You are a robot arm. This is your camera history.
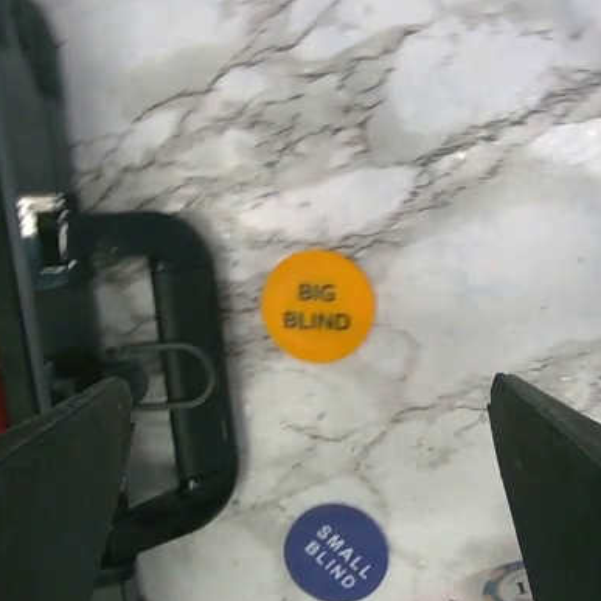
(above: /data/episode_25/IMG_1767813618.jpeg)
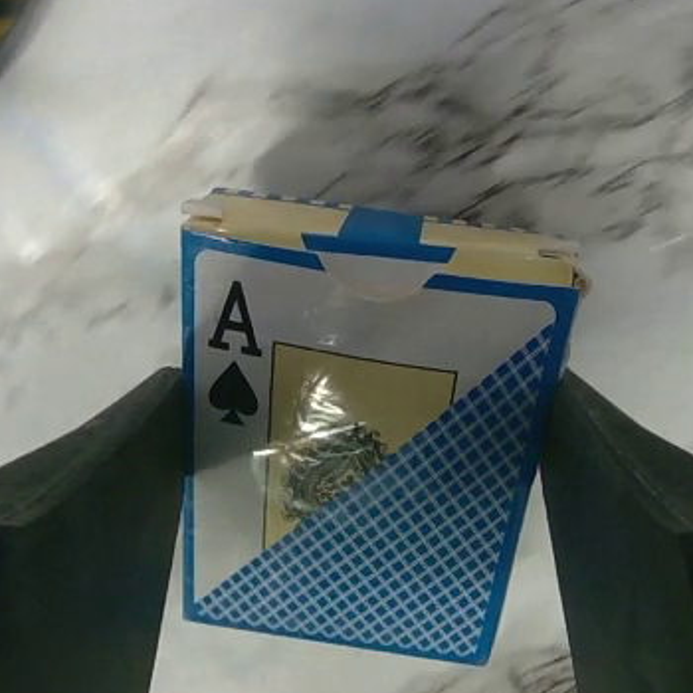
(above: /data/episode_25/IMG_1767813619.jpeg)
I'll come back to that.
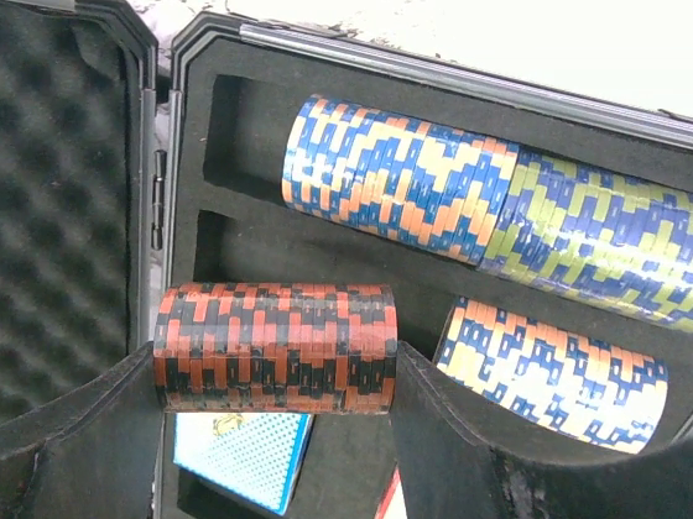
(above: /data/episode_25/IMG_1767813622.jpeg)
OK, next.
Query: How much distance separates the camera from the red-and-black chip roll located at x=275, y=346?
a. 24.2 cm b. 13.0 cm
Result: b.
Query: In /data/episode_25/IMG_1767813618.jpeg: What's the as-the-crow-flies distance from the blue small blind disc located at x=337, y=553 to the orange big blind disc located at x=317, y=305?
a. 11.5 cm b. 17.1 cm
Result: a.
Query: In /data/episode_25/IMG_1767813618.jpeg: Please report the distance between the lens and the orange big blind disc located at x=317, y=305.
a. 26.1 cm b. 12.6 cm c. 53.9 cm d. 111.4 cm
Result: a.
